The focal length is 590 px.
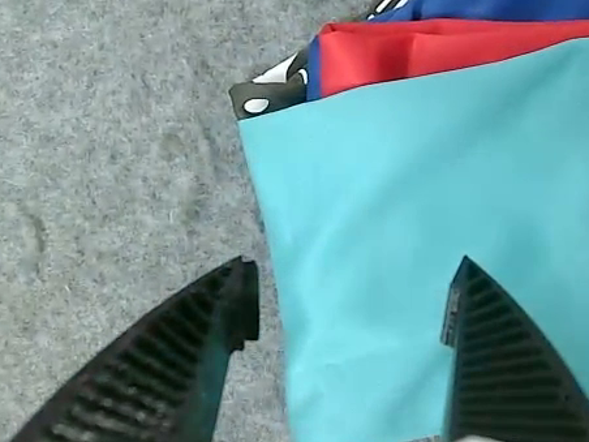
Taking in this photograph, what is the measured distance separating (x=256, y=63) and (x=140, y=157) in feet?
0.25

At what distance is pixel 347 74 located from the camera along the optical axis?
0.749 feet

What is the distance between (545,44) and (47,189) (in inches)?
9.50

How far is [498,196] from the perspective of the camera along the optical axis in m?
0.21

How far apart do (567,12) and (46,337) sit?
29.0cm

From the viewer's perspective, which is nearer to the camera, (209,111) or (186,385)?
(186,385)

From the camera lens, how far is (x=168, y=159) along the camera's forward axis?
297 millimetres

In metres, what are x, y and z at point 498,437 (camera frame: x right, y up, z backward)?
(0.029, -0.031, -0.085)

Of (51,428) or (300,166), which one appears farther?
(300,166)

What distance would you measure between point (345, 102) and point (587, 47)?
3.24 inches

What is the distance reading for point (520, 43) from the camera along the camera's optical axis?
217mm

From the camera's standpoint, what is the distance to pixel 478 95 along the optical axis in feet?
0.68

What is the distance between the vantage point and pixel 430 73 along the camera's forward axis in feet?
0.75

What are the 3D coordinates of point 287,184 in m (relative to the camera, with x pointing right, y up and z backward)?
(-0.003, 0.014, -0.232)

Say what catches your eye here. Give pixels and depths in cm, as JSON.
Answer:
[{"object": "folded teal shirt", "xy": [486, 231], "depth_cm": 21.7}]

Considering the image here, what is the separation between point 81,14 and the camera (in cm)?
29.6

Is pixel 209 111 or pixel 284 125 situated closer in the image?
pixel 284 125

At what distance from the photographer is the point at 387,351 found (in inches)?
8.72
